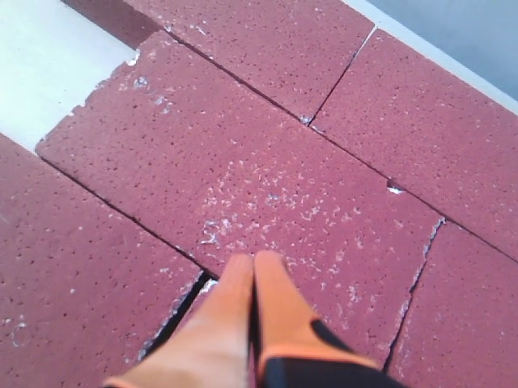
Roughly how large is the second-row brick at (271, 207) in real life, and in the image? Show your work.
Actual size ~ 23.2 cm
Edges: (94, 91), (407, 296)
Apparent size = sqrt((407 - 94)**2 + (296 - 91)**2) = 374 px
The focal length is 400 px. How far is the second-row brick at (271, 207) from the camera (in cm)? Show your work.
Distance from the camera = focal length * actual size / apparent size = 400 * 23.2 / 374 = 24.8 cm
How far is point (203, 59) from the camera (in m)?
0.279
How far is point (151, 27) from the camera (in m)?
0.290
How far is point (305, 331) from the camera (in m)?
0.077
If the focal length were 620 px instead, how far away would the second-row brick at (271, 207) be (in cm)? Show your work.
Distance from the camera = focal length * actual size / apparent size = 620 * 23.2 / 374 = 38.5 cm
